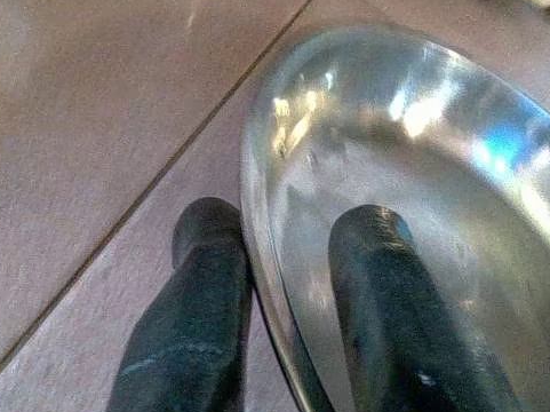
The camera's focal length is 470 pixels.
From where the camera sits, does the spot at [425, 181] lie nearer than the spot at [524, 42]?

Yes.

